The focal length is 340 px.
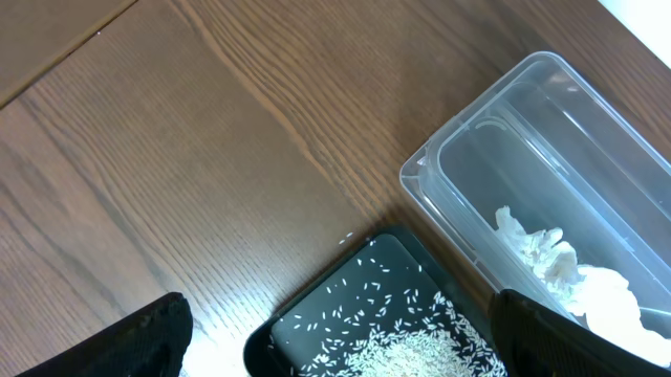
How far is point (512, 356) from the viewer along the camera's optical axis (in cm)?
8.5

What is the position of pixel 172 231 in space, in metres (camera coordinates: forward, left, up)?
(0.347, 0.169, -0.044)

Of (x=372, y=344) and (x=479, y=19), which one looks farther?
(x=479, y=19)

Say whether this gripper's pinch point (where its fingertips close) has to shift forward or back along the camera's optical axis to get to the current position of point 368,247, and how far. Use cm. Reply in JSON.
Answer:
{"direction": "forward", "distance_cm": 24.3}

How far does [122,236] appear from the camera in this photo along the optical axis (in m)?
0.347

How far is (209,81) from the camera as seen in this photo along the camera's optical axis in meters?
0.364

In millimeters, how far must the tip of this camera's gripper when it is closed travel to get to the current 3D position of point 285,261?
254

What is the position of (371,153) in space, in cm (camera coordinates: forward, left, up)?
(35.2, -3.5, 3.6)

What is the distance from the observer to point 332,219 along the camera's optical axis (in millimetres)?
345

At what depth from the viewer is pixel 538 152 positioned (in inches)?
13.72

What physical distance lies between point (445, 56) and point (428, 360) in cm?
31.0

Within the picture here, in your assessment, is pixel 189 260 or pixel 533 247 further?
pixel 189 260

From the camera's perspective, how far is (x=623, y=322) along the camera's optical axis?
0.298 metres

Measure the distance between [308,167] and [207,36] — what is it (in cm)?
18.4

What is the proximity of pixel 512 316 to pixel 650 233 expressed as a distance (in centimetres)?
37.0

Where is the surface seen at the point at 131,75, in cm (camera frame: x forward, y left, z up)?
(36.6, 22.3, 12.3)

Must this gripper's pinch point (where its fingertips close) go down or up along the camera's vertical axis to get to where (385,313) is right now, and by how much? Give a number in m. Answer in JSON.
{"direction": "down", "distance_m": 0.088}

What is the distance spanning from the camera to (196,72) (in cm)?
36.5

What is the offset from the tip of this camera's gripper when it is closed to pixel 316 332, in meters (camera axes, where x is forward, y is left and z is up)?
(0.234, 0.020, -0.106)

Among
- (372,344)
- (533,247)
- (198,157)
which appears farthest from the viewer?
(198,157)

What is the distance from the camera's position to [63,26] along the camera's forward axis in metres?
0.374

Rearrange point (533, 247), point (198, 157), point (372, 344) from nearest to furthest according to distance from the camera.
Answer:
point (533, 247) < point (372, 344) < point (198, 157)

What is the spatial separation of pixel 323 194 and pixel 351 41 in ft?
0.551

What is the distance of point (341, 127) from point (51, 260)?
328 millimetres

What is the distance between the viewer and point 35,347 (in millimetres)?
337

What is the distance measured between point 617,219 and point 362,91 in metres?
0.289

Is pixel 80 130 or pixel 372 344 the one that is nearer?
pixel 372 344
